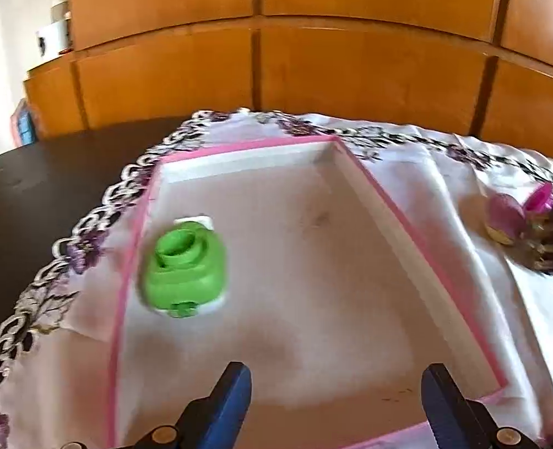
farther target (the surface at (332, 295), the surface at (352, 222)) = The surface at (352, 222).
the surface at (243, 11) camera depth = 46.7 centimeters.
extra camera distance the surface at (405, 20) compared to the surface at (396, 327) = 24.4 centimeters.
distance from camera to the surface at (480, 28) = 40.1 centimeters.
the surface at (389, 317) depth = 19.1 centimeters.
